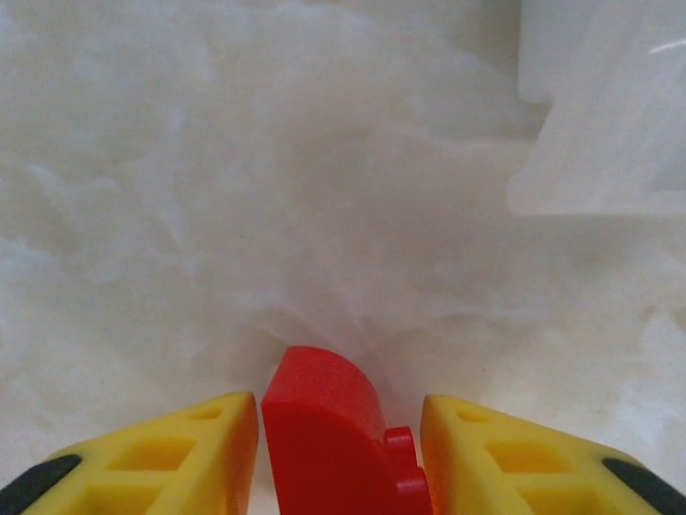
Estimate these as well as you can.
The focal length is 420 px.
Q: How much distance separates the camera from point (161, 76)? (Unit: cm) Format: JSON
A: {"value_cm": 9.3}
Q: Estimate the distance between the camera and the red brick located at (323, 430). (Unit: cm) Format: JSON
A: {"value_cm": 6.6}
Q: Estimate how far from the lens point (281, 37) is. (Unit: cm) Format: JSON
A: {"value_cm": 9.2}
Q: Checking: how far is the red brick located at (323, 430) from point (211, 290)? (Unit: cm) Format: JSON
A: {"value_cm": 4.5}
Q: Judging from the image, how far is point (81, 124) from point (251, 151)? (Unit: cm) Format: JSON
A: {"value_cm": 3.9}
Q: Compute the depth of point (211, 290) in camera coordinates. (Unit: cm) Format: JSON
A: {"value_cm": 9.6}
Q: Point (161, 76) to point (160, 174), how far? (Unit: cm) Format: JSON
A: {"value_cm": 2.2}
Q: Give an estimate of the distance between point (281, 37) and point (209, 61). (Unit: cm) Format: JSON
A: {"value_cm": 1.7}
